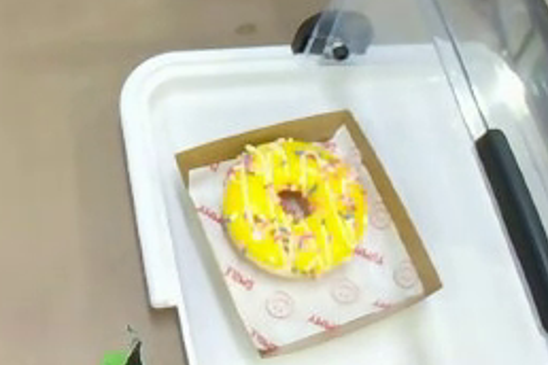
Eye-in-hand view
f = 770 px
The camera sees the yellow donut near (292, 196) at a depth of 0.486 m.
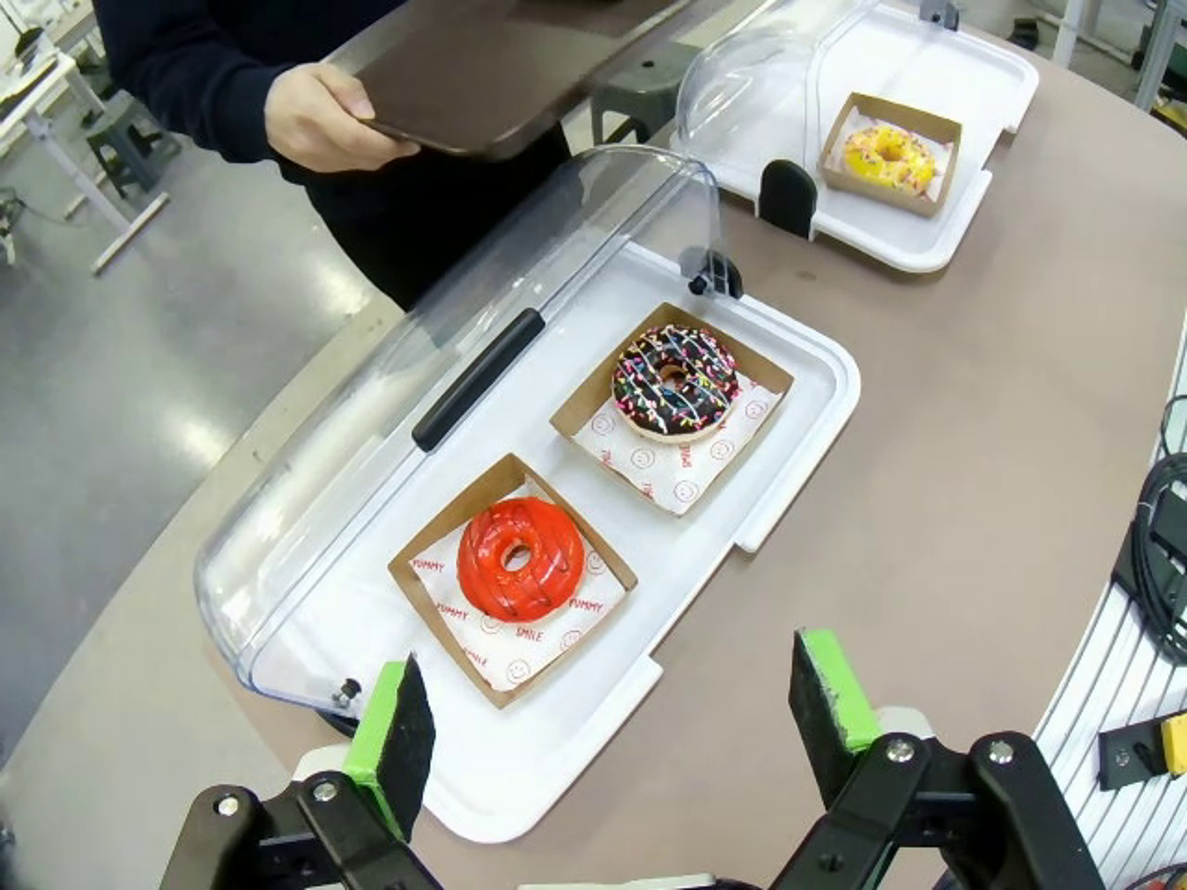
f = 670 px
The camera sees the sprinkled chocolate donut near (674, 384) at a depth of 0.497 m.
